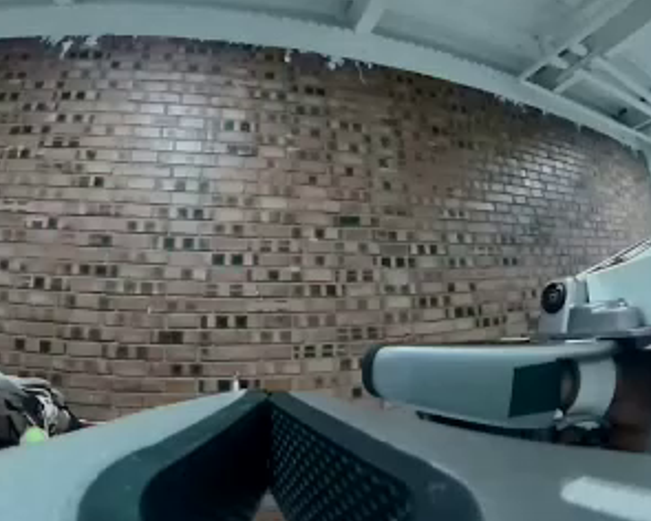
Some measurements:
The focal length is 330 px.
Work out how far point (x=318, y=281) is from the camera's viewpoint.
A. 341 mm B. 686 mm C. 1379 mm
C
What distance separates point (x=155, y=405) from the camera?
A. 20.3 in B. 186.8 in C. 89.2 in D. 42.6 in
D
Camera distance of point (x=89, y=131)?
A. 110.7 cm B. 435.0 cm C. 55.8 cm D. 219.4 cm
A
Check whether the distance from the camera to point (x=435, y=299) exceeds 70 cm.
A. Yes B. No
A
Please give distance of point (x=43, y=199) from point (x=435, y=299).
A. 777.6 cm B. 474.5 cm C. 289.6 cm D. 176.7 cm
D
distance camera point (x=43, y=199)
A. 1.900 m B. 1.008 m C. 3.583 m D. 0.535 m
B
